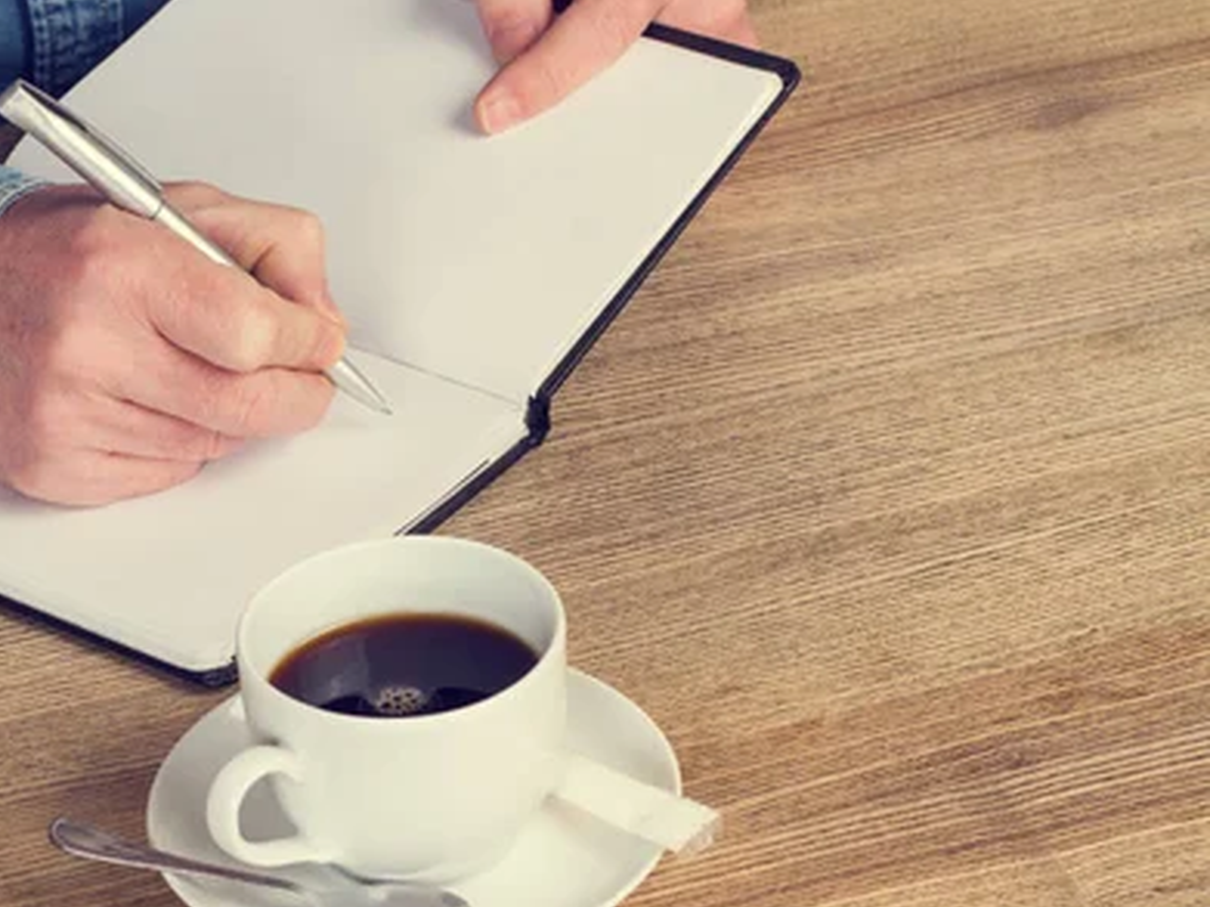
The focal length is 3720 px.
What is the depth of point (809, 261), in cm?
120.6
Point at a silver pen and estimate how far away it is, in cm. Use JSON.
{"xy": [134, 193], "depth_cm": 111.6}
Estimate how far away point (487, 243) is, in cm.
118.1
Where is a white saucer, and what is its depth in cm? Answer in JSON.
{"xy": [499, 896], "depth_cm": 92.9}
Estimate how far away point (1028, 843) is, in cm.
93.8
